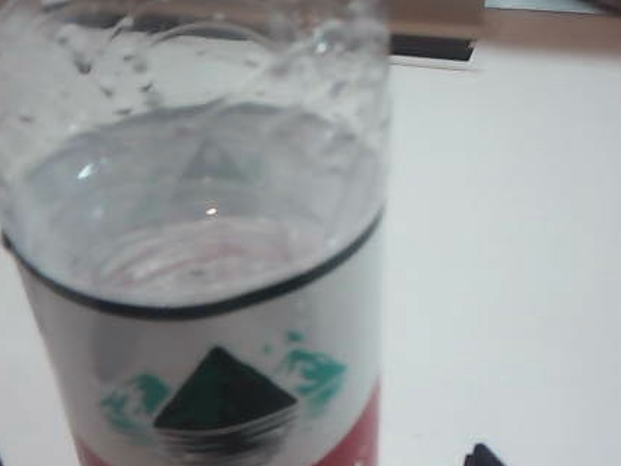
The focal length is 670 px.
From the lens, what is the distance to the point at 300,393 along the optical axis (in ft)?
0.33

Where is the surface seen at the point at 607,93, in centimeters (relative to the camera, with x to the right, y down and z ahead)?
(19.4, -9.2, 44.1)

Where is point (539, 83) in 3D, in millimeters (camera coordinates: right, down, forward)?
(156, -103, 458)

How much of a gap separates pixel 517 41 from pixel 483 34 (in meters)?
0.03

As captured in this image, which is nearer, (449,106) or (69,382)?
(69,382)

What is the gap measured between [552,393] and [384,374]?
2.25 inches

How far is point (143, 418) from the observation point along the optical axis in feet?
0.32

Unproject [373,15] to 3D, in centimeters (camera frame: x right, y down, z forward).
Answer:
(5.4, -19.0, 57.8)

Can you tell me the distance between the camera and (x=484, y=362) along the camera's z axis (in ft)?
0.81

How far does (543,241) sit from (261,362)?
0.24 meters

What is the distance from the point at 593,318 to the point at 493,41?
323 mm

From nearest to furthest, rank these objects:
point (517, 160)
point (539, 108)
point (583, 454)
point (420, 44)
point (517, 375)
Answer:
point (583, 454) < point (517, 375) < point (517, 160) < point (539, 108) < point (420, 44)

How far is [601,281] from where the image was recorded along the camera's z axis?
0.28 metres

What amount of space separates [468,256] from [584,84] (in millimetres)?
222

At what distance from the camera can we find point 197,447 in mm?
101

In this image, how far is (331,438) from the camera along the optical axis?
0.11 metres

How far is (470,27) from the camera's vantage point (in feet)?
1.82

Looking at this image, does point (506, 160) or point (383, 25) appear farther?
point (383, 25)

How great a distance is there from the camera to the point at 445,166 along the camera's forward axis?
1.201 feet

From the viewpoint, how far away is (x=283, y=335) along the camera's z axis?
0.306 ft

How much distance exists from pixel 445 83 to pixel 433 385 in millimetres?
279

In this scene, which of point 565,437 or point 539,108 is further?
point 539,108

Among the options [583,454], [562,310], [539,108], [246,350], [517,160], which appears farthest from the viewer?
[539,108]
